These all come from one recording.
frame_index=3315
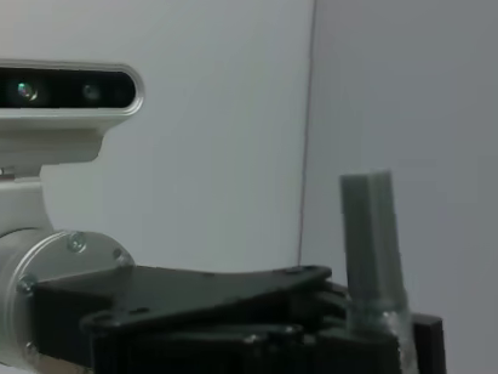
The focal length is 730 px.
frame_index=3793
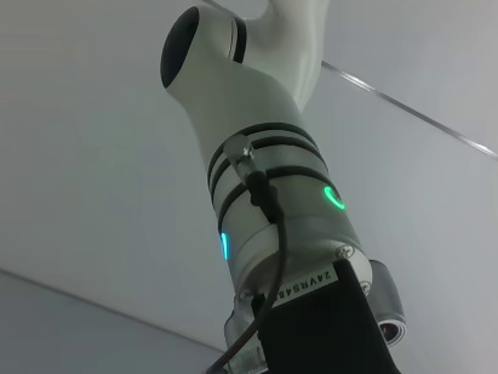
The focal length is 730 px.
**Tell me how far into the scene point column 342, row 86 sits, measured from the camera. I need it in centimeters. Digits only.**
74.5

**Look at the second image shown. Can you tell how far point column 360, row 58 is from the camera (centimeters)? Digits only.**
73.1

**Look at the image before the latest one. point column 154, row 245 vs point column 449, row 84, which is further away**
point column 154, row 245

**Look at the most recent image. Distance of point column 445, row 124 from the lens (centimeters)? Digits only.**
77.1

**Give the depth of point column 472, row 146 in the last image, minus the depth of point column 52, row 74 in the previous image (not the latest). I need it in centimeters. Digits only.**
53.9

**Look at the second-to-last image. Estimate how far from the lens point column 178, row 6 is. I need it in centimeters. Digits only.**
76.6

